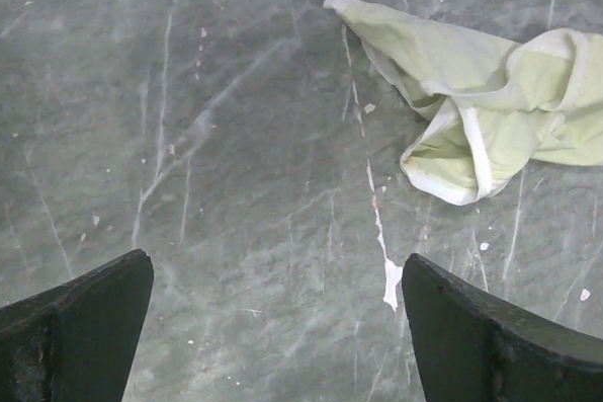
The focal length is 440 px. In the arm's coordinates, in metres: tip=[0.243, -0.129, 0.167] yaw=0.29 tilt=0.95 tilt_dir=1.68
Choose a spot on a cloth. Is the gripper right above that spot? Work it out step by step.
Cloth: at (572, 98)
Going straight down, the gripper lands at: (229, 241)
Offset right in the image: about 0.252 m
Offset up in the image: about 0.109 m
Image right, in the arm's axes = (cos(yaw), sin(yaw)) = (cos(0.29), sin(0.29)) = (0.958, 0.286)
Image up, in the arm's axes = (-sin(yaw), cos(yaw)) = (-0.286, 0.958)
Move = offset right * image right + offset up * image up = 0.252 * (0.958, 0.286) + 0.109 * (-0.286, 0.958) = (0.210, 0.176) m
New position = tip + move = (0.243, -0.129) + (0.210, 0.176) = (0.453, 0.047) m
Length of the move = sqrt(0.210^2 + 0.176^2) = 0.274 m
Lined up (within 0.02 m)? 0.274 >= 0.02, so no
